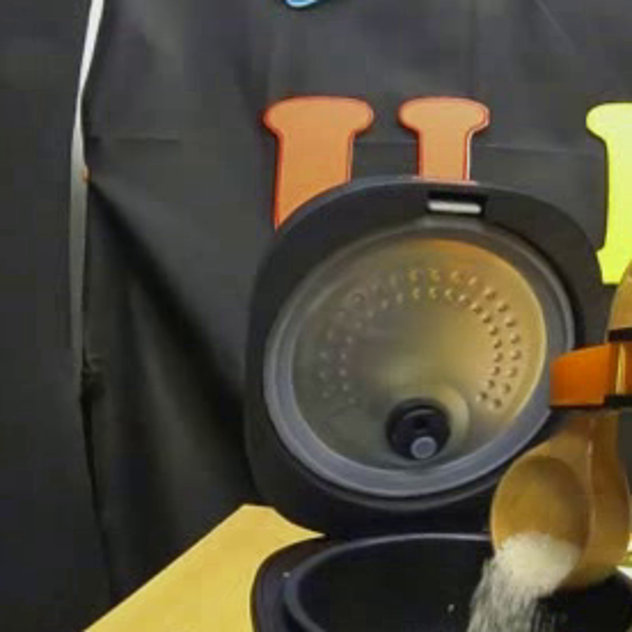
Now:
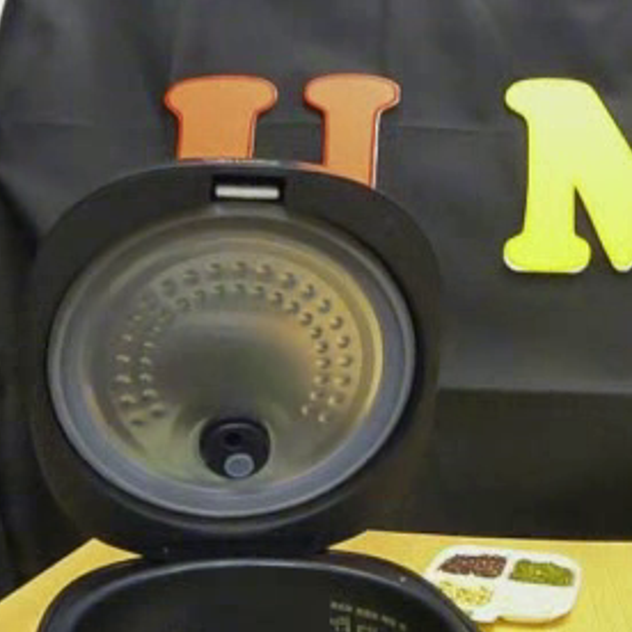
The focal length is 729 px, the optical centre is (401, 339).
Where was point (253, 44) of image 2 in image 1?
[347, 66]
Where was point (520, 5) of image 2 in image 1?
[597, 33]
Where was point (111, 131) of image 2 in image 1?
[212, 147]
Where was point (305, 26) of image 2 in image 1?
[397, 50]
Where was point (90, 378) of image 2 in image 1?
[294, 374]
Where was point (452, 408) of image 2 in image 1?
hidden
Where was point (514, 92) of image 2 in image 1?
[593, 116]
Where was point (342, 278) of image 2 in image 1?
[522, 283]
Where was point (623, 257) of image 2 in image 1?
out of view
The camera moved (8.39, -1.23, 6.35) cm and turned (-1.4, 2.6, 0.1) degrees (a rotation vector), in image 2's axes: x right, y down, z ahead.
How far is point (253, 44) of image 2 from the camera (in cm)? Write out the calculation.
Match in image 1: (347, 66)
Lens distortion: too large to triangulate
Depth ≈ 94.4 cm
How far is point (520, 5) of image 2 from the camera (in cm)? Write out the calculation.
Match in image 1: (597, 33)
Lens distortion: too large to triangulate
Depth ≈ 92.7 cm
